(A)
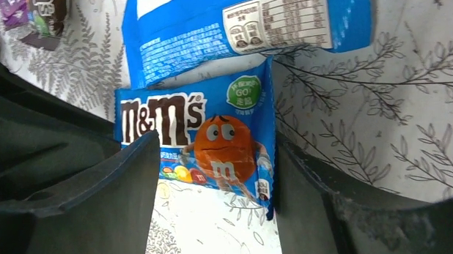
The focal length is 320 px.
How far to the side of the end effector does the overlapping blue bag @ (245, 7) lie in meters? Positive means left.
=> -0.013
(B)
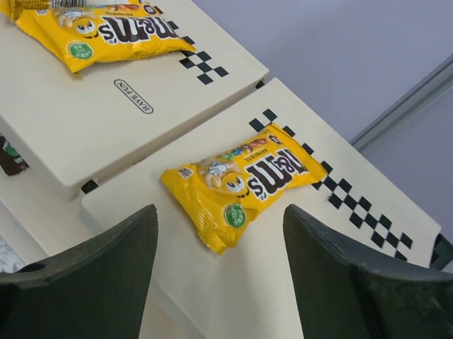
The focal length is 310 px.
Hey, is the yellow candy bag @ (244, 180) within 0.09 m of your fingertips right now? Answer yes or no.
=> yes
